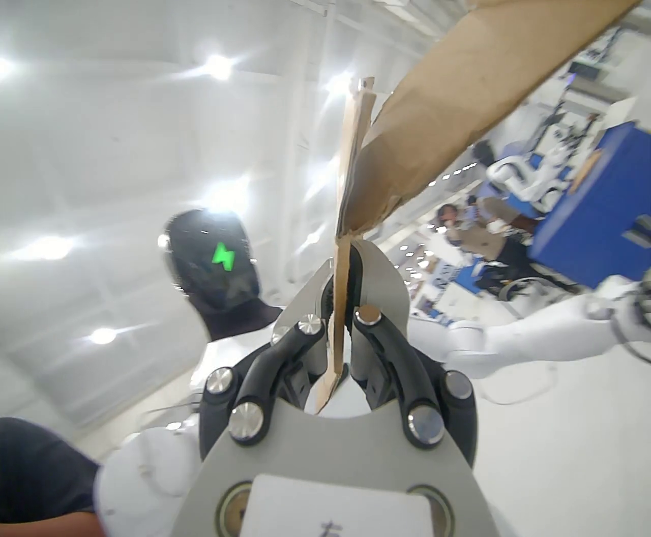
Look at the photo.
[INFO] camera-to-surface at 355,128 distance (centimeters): 7.5
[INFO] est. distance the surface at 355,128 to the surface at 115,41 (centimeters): 405.3
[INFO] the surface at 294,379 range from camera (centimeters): 7.6
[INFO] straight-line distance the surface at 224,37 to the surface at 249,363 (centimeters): 428.5
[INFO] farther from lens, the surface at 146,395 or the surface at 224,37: surface at 146,395
